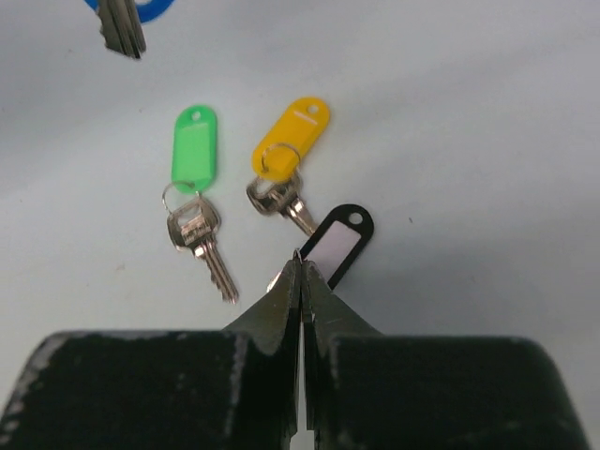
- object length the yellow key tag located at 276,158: 0.047 m
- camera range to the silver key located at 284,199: 0.169 m
